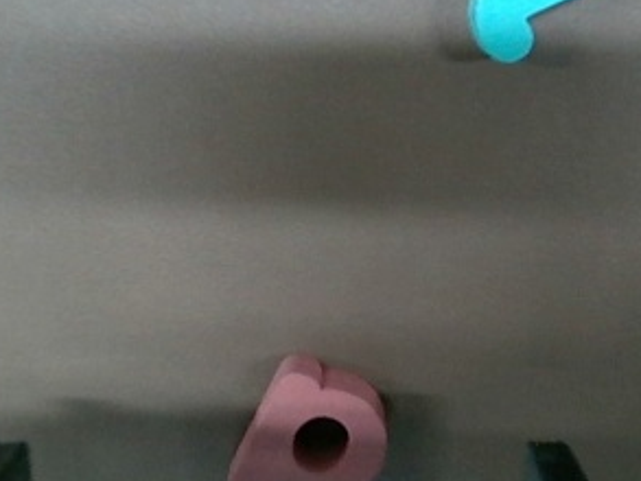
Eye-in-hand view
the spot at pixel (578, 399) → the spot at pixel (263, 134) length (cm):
8.0
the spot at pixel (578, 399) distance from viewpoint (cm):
16.8
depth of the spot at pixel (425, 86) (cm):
14.8
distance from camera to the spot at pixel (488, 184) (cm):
15.4
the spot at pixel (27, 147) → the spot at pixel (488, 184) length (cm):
8.4
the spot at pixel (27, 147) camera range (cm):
15.4
